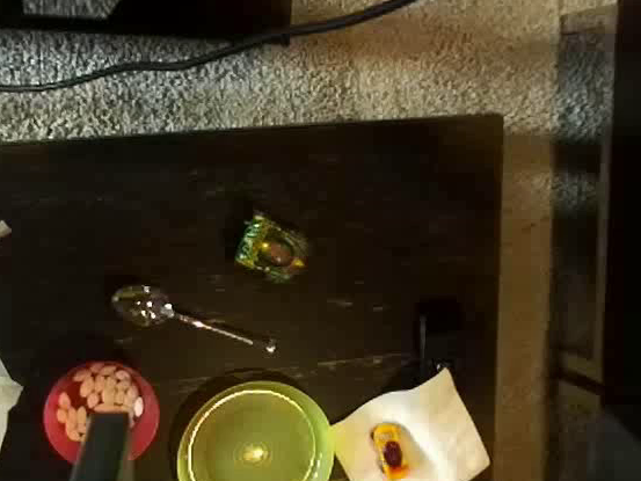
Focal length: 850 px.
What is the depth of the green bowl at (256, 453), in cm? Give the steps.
True size ≈ 18.2 cm
Edges: (177, 457), (332, 457)
Size in pixels = 332 − 177 = 155 px
Depth = focal length × true size / size in pixels = 850 × 18.2 / 155 = 99.8 cm
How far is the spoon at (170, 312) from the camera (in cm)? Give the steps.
True size ≈ 19.2 cm
Edges: (112, 296), (275, 343)
Size in pixels = √((275 − 112)² + (343 − 296)²) = 170 px
Depth = focal length × true size / size in pixels = 850 × 19.2 / 170 = 96.0 cm
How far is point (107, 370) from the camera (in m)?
0.92
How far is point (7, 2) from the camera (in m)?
1.12
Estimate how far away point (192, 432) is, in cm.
95.4
